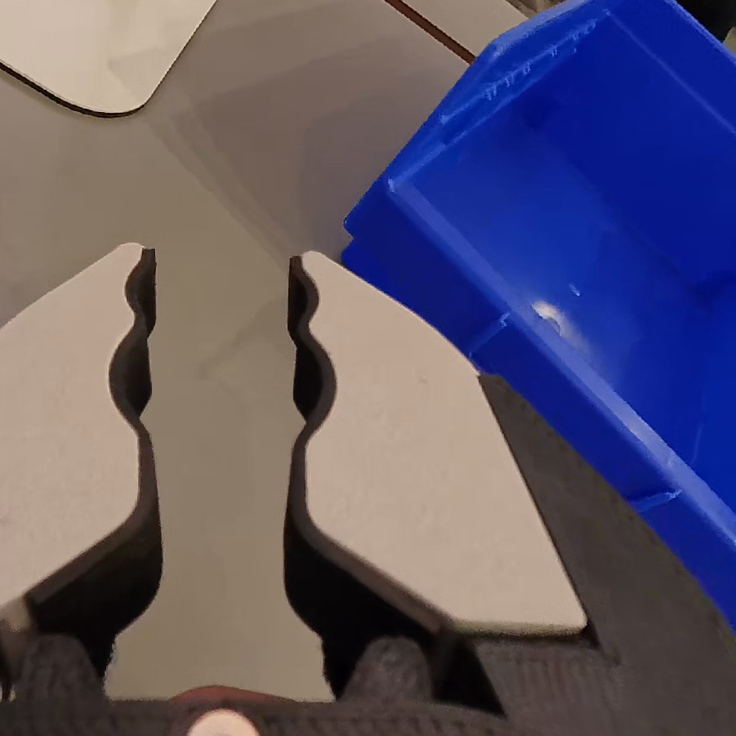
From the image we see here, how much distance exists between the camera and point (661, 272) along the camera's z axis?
470mm

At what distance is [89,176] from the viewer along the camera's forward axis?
0.213 metres

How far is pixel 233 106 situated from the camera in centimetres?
28.3

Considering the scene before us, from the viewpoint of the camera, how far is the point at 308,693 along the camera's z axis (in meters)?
0.184

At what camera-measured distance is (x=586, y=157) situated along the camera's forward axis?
1.542ft

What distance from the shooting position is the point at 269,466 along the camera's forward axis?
209 millimetres

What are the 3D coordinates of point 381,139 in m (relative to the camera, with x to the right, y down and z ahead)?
(0.004, -0.123, 0.349)

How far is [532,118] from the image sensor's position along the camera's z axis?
18.31 inches

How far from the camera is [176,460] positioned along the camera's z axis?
188 millimetres

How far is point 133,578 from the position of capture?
7.2cm
